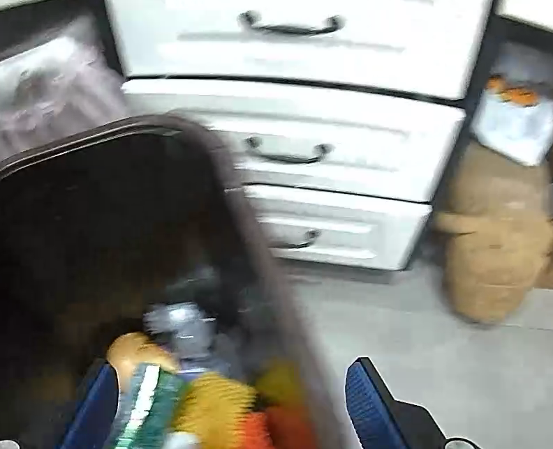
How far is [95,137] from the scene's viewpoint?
11.12 inches

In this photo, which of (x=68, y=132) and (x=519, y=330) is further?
(x=519, y=330)

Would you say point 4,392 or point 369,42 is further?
point 369,42

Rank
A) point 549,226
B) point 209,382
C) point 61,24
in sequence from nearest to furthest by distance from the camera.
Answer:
point 209,382 → point 61,24 → point 549,226

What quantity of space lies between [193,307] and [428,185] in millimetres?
373

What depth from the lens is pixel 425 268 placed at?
837 millimetres

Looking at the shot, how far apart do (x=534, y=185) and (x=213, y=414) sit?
2.207 feet

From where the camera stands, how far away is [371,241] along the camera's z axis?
2.315ft

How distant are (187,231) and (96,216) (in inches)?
3.02

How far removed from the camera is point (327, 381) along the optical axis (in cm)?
17.5

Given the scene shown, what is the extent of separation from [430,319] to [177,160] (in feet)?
2.08

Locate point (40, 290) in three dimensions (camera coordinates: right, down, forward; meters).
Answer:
(-0.212, 0.057, 0.342)

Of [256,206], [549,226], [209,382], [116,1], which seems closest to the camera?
[256,206]

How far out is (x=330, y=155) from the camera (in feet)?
1.90

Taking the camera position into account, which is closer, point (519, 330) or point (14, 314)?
point (14, 314)

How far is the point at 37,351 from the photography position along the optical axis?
33.2 cm

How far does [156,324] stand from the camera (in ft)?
1.46

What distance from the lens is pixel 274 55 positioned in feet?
1.59

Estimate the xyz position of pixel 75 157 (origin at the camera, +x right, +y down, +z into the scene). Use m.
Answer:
(-0.144, -0.051, 0.284)

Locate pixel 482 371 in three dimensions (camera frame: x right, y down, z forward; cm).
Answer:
(38.9, 26.4, 70.2)

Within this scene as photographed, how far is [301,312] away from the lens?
0.20 metres

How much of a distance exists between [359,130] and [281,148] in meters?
0.11

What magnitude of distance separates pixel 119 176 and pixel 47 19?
0.37m
